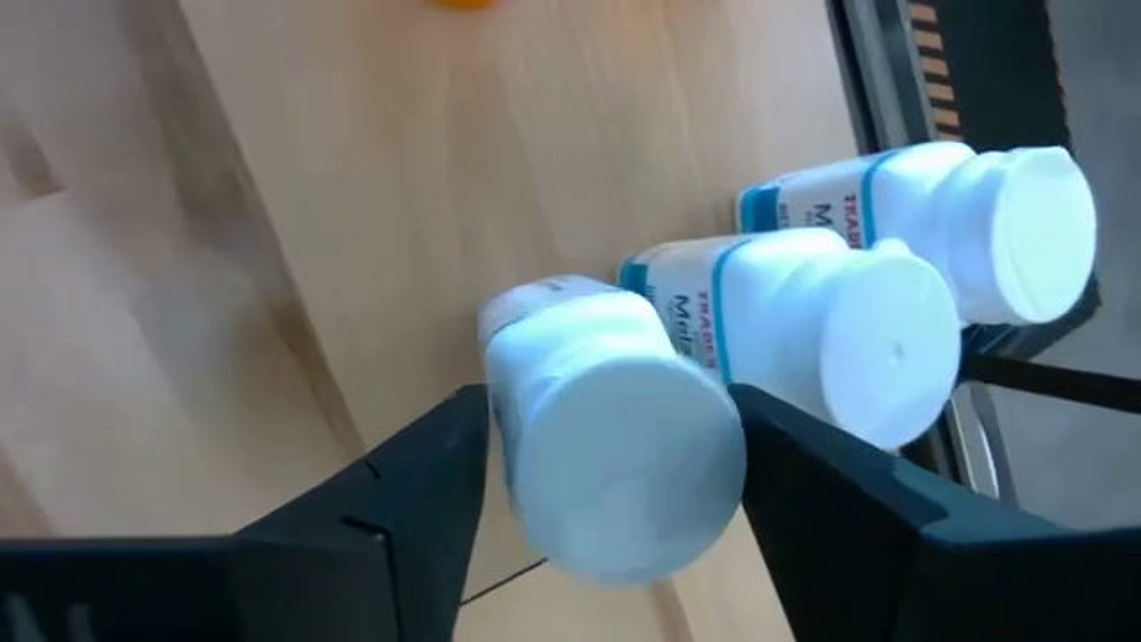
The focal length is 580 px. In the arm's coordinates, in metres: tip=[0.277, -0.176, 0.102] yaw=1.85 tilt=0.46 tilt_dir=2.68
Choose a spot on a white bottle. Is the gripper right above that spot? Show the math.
White bottle: at (614, 428)
Where the gripper would land: (628, 423)
Gap right in the picture ≈ -0.010 m
Gap up in the picture ≈ 0.004 m
Picture right, in the arm's axes = (cos(yaw), sin(yaw)) = (cos(1.85), sin(1.85)) = (-0.276, 0.961)
Picture up, in the arm's axes = (-sin(yaw), cos(yaw)) = (-0.961, -0.276)
Move = gap right × picture right + gap up × picture up = -0.010 × (-0.276, 0.961) + 0.004 × (-0.961, -0.276) = (-0.001, -0.011) m
Goal = tip + move = (0.277, -0.176) + (-0.001, -0.011) = (0.276, -0.187) m
Length of the move = √((-0.001)² + (-0.011)²) = 0.011 m
Lined up (within 0.02 m)? 0.011 < 0.02, so yes
